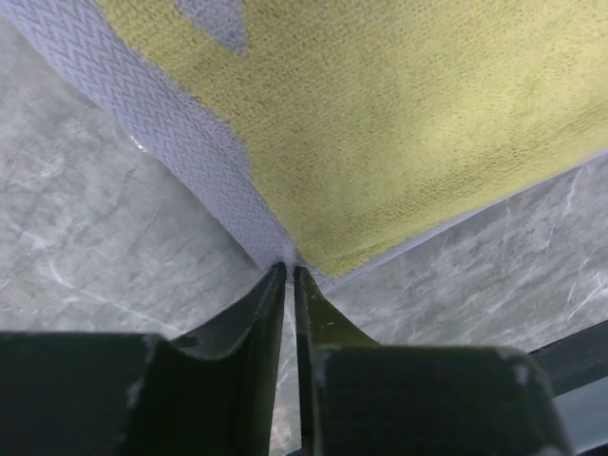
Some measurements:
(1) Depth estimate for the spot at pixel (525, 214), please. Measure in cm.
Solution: 16.2cm.
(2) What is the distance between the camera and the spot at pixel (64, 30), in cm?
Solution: 8.2cm.
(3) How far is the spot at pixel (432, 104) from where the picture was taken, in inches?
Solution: 4.5in.
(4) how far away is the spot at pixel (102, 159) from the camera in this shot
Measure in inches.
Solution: 4.1in.
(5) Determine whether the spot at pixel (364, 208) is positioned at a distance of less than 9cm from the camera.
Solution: Nope.
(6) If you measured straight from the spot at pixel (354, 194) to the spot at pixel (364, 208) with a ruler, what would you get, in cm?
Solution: 0.8cm.
